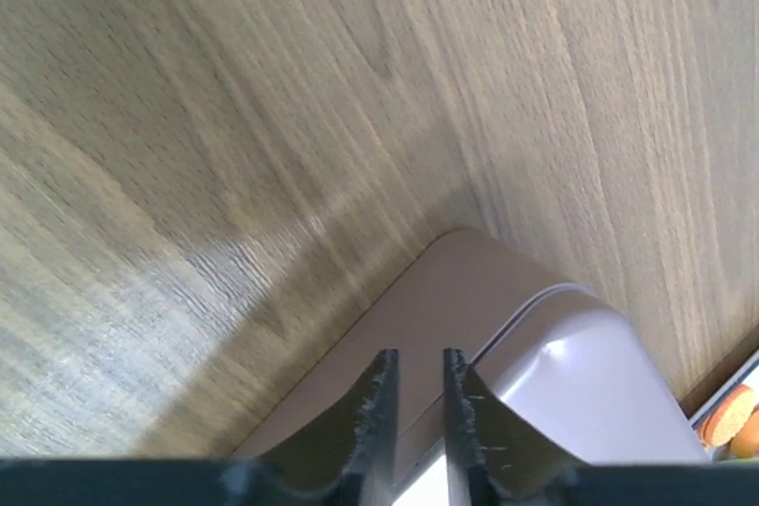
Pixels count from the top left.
Q1. Relative to the hand, does the orange cookie seen at <734, 411> fall on the left or right?
A1. Right.

Q2. The orange cookie seen at <734, 411> — how far ahead of the fingertips along the approach axis? A rough figure will do.
A2. 101 mm.

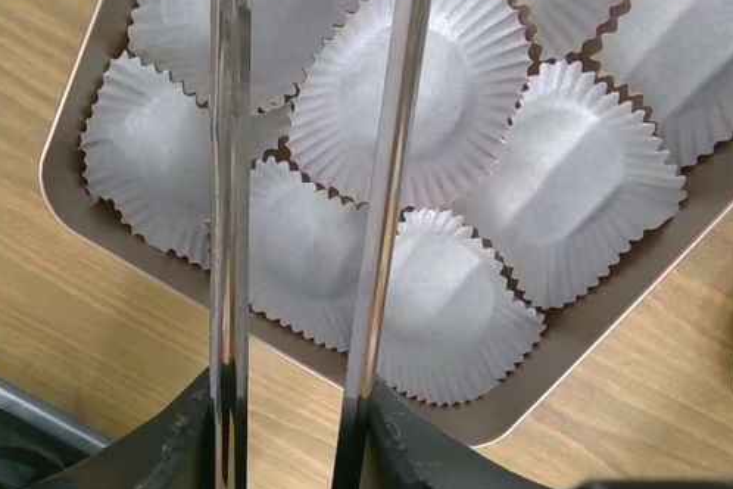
Q3. Relative to the hand, does the brown box seen at <723, 177> fall on the left or right?
A3. Right.

Q4. The brown box seen at <723, 177> — how far ahead of the fingertips along the approach axis? A rough figure will do.
A4. 56 mm.

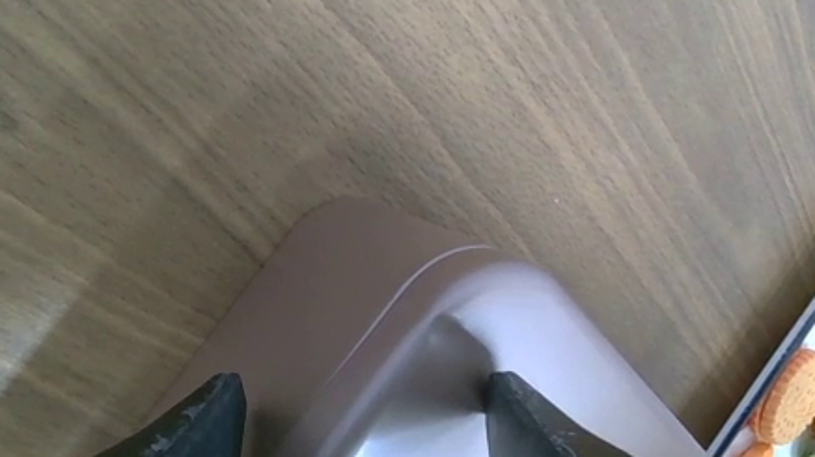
Q5. Relative to the hand, does the orange cookie seen at <797, 394> fall on the left or right?
A5. Right.

Q6. The orange cookie seen at <797, 394> — how far ahead of the fingertips along the approach axis? A rough figure will do.
A6. 99 mm.

